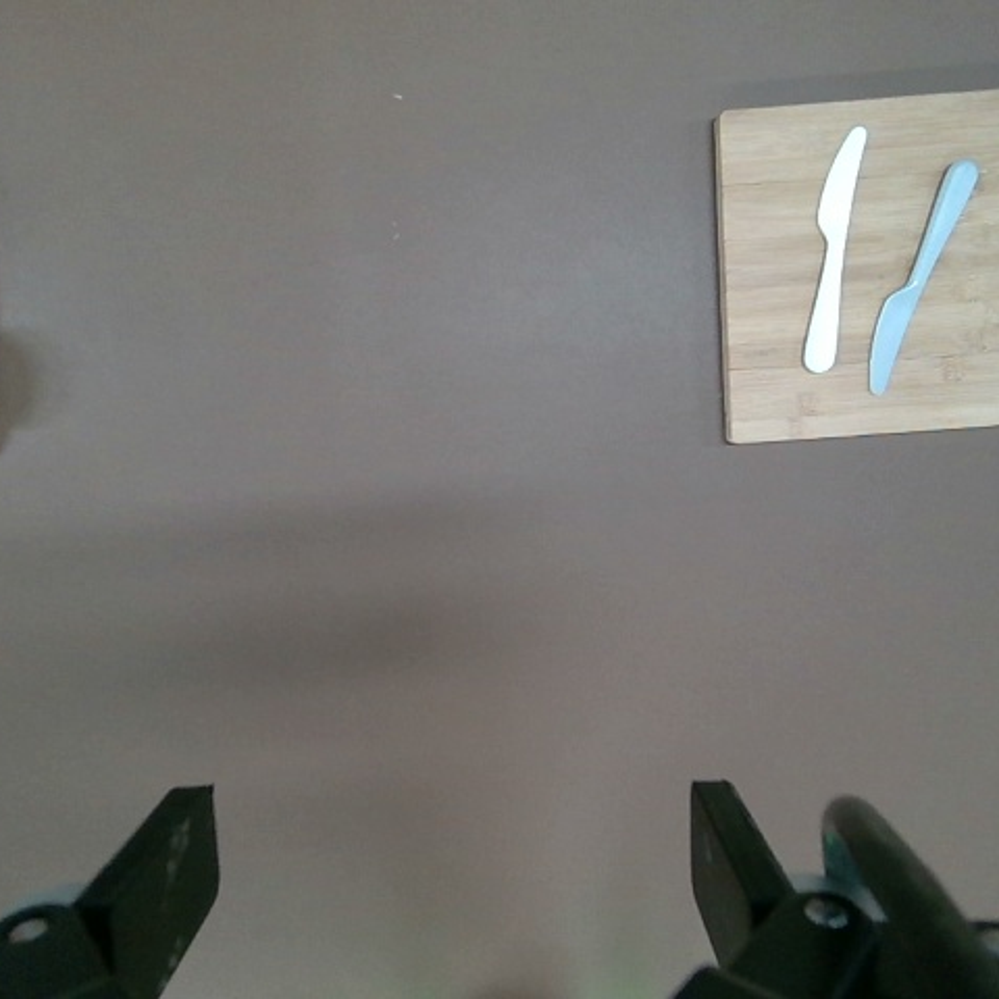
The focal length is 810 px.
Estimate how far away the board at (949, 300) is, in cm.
58.1
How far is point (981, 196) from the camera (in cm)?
57.7
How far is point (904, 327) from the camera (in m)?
0.59
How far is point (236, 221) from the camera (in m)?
0.59
